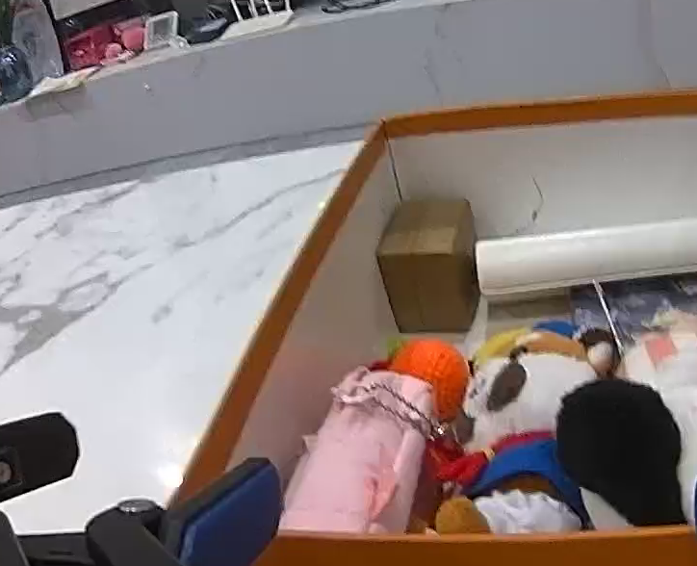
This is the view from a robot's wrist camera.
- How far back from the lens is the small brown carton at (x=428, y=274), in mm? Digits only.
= 376
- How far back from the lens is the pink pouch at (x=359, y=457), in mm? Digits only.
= 210
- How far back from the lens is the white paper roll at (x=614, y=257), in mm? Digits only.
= 352
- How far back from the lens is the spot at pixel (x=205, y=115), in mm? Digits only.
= 1977
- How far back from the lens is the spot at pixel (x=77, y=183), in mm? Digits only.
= 2168
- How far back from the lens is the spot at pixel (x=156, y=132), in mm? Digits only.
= 2040
